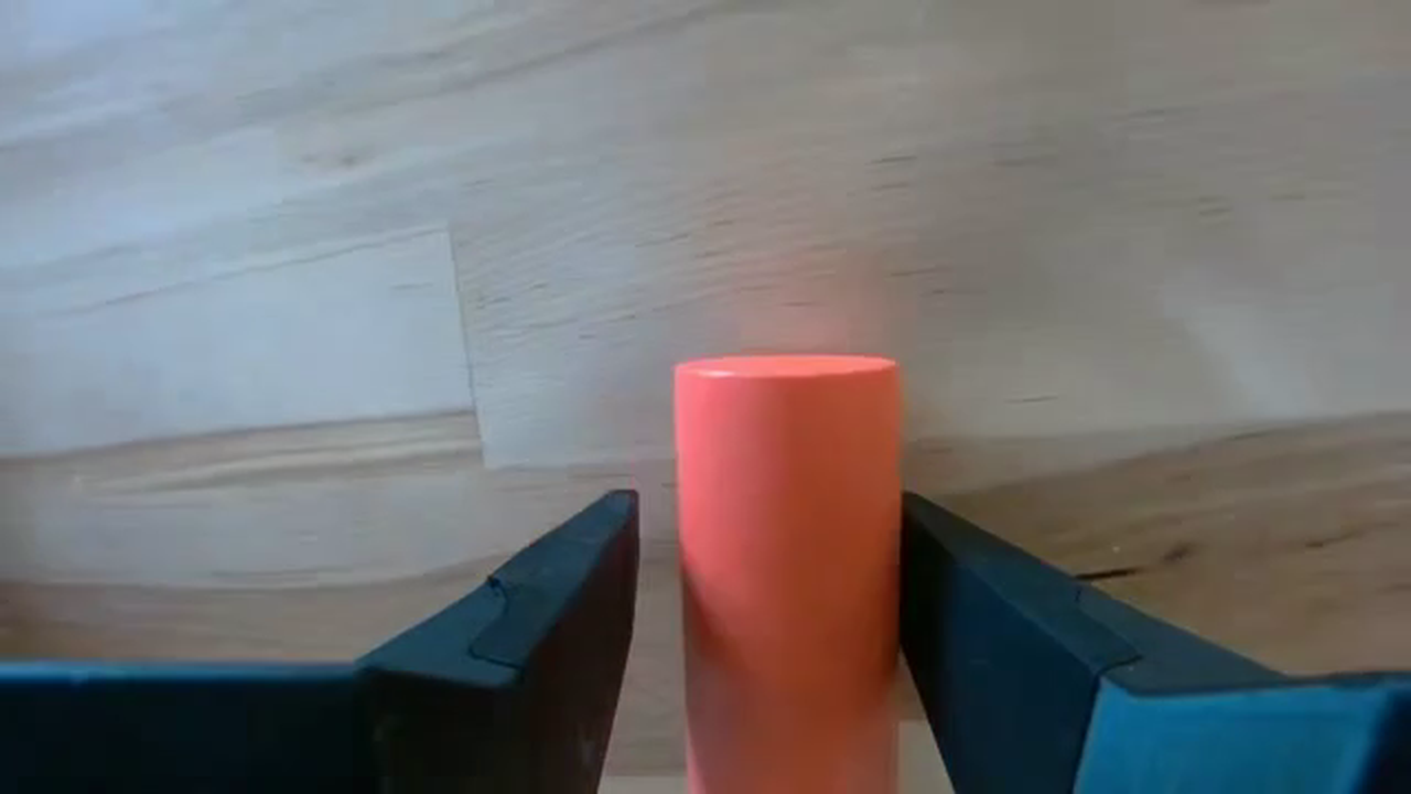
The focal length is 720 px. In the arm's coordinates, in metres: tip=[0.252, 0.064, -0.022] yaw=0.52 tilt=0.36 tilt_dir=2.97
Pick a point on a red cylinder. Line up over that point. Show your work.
Red cylinder: at (785, 417)
Where the gripper would land: (776, 527)
Gap right in the picture ≈ 0.006 m
Gap up in the picture ≈ 0.021 m
Picture right, in the arm's axes = (cos(yaw), sin(yaw)) = (cos(0.52), sin(0.52)) = (0.868, 0.497)
Picture up, in the arm's axes = (-sin(yaw), cos(yaw)) = (-0.497, 0.868)
Move = gap right × picture right + gap up × picture up = 0.006 × (0.868, 0.497) + 0.021 × (-0.497, 0.868) = (-0.005, 0.021) m
Target = tip + move = (0.252, 0.064) + (-0.005, 0.021) = (0.247, 0.085) m
Distance to move = √((-0.005)² + 0.021²) = 0.022 m
Lined up already (within 0.02 m)? 0.022 ≥ 0.02, so no
